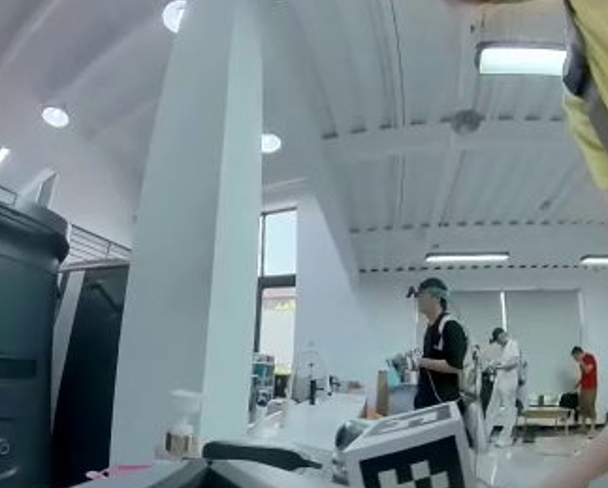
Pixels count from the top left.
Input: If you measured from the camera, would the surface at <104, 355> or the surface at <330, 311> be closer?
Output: The surface at <104, 355>
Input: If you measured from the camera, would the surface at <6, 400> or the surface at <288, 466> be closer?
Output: The surface at <288, 466>
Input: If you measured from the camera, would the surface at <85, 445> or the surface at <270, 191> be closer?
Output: The surface at <85, 445>
